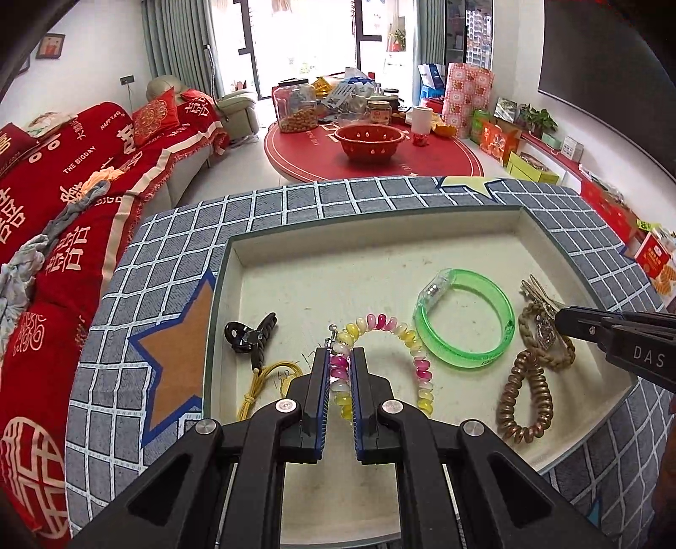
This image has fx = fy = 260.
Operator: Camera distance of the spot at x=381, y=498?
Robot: The camera is 105 millimeters from the spot at x=381, y=498.
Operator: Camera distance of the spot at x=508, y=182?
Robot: The camera is 315 millimeters from the spot at x=508, y=182.
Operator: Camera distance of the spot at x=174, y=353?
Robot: The camera is 169 millimeters from the spot at x=174, y=353.
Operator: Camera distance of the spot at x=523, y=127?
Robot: The camera is 1527 millimeters from the spot at x=523, y=127.
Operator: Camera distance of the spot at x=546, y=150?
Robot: The camera is 1271 millimeters from the spot at x=546, y=150.
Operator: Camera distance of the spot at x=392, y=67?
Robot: The camera is 2911 millimeters from the spot at x=392, y=67.
